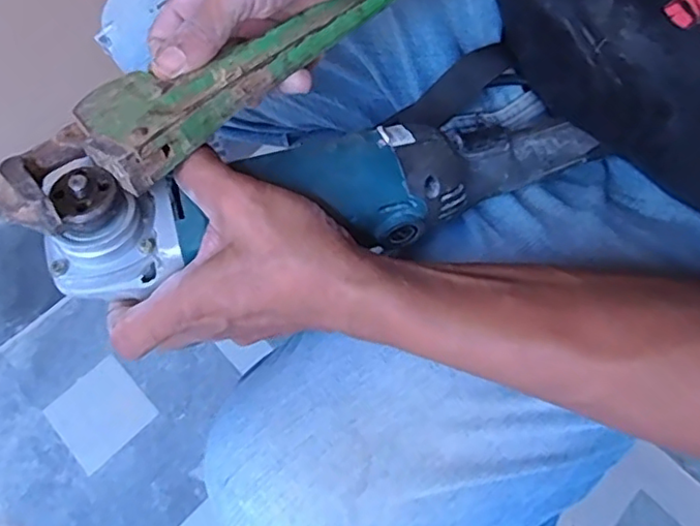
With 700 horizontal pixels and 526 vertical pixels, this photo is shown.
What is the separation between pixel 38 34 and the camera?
63.5 centimetres

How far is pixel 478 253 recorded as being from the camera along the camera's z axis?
34.9 centimetres

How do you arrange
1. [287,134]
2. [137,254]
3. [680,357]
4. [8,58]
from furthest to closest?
1. [8,58]
2. [287,134]
3. [137,254]
4. [680,357]

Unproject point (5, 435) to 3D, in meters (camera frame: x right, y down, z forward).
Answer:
(-0.347, 0.169, 0.645)

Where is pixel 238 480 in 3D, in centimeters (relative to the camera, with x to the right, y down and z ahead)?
(-5.2, 9.7, 30.3)

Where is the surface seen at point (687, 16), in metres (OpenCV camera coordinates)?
(0.124, -0.092, 0.229)

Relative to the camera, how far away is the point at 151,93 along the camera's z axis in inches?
11.91

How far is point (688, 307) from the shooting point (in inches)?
11.22

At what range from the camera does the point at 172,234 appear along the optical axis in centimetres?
29.7

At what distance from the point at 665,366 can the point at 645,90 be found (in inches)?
4.71

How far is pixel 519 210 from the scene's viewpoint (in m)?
0.378

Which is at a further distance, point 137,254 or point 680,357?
point 137,254

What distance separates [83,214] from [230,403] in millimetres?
125

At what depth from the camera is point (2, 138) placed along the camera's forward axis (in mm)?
677

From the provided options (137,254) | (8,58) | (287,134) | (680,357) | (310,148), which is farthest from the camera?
(8,58)

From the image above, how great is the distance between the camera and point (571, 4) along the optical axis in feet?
0.934

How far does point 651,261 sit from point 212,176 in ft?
0.754

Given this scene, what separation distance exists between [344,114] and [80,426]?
432mm

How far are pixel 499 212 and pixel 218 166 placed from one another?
175mm

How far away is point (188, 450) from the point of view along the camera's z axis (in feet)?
2.136

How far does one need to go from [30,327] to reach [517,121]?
1.835 feet

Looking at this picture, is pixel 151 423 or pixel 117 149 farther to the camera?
pixel 151 423

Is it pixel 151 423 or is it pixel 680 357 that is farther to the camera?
pixel 151 423
